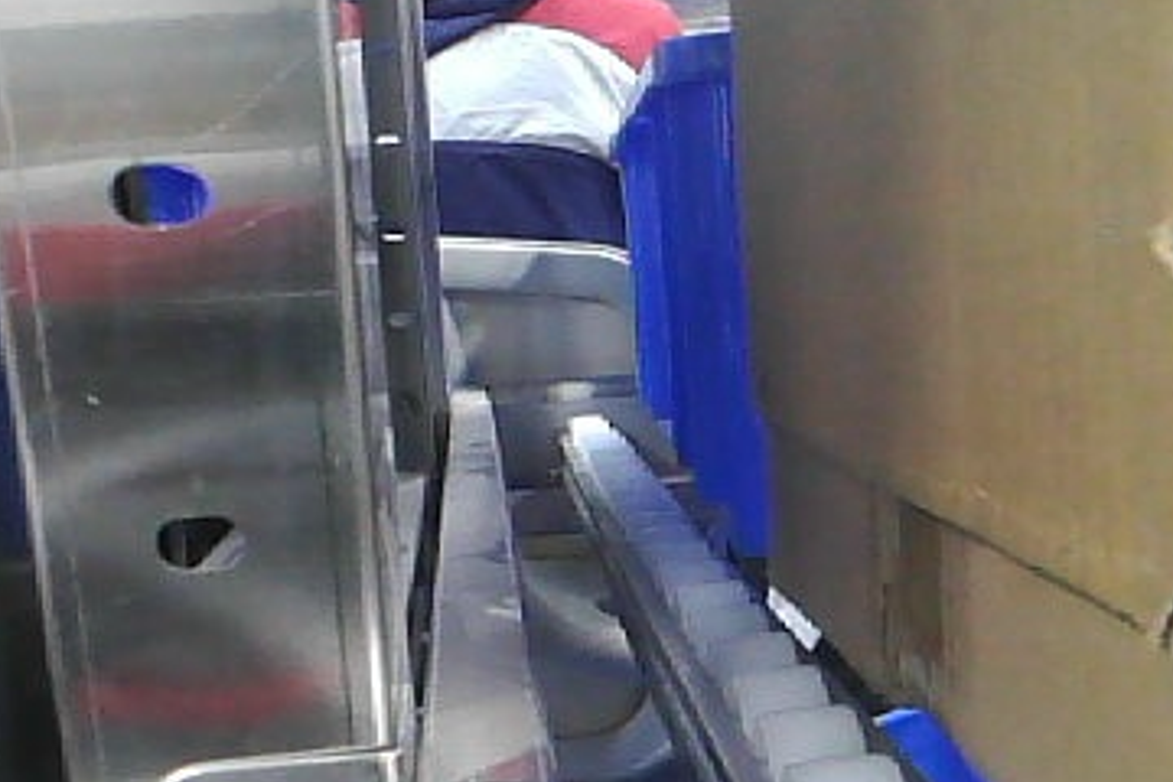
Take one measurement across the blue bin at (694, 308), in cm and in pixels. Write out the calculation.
Actual size ≈ 17.7 cm
Edges: (670, 43), (712, 501)
Size in pixels = √((712 - 670)² + (501 - 43)²) = 460 px
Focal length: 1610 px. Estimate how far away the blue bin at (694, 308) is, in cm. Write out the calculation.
Distance = focal length · actual size / size in pixels = 1610 · 17.7 / 460 = 62.0 cm
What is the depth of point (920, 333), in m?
0.318
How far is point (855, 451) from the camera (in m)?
0.387
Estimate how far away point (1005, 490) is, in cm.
28.0
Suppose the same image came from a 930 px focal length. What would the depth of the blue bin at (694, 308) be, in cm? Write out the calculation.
Distance = focal length · actual size / size in pixels = 930 · 17.7 / 460 = 35.8 cm
